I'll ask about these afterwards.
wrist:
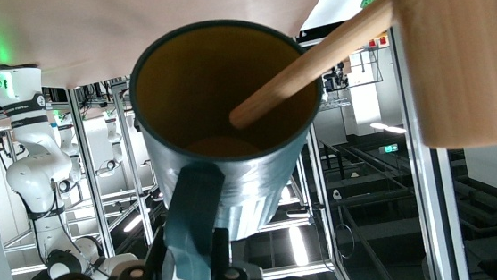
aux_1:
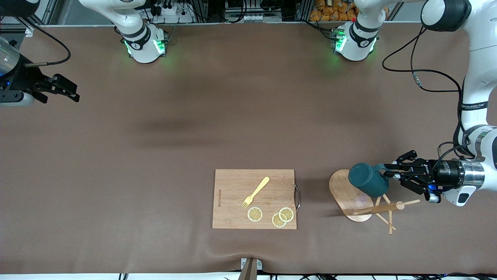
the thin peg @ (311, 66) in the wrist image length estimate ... 3.1 inches
